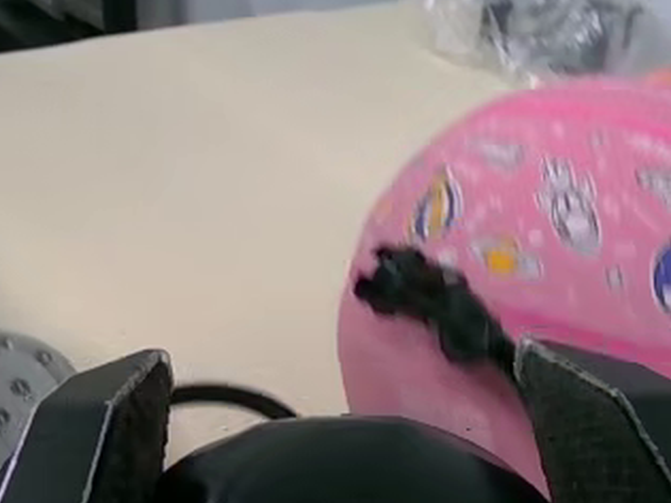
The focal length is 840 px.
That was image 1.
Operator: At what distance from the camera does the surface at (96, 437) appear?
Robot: The depth is 0.069 m.
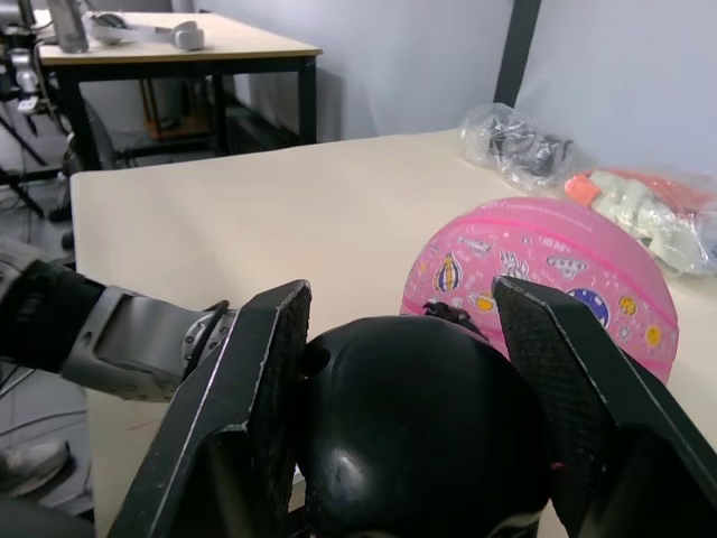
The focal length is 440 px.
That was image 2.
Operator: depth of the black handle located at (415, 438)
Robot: Maybe 0.064 m.
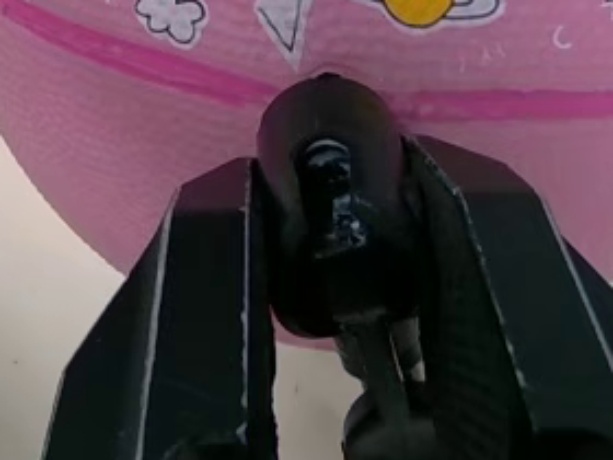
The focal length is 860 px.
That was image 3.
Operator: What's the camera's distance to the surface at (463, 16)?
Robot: 0.104 m from the camera.
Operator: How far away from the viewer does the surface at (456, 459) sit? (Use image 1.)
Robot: Around 0.082 m.
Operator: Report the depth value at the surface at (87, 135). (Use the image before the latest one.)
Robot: The surface at (87, 135) sits about 1.273 m away.
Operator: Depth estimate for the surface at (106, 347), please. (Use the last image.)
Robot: The camera is 0.069 m from the surface at (106, 347).
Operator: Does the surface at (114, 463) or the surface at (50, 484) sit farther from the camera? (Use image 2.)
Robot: It's the surface at (50, 484).
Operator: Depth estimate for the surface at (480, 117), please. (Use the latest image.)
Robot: Around 0.110 m.
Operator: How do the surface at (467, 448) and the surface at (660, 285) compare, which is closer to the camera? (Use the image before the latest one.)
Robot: The surface at (467, 448), by the look of it.
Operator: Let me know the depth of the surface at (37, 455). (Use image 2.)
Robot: Around 0.957 m.
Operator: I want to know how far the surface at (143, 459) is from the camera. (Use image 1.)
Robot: Around 0.080 m.
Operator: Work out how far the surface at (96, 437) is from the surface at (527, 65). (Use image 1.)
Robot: Straight line: 0.692 m.
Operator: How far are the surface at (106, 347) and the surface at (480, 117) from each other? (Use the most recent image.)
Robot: I get 0.061 m.
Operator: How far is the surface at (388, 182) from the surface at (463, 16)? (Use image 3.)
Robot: My estimate is 0.029 m.
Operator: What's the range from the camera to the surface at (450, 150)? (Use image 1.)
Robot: Its depth is about 0.268 m.
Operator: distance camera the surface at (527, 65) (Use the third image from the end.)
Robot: Maybe 0.717 m.
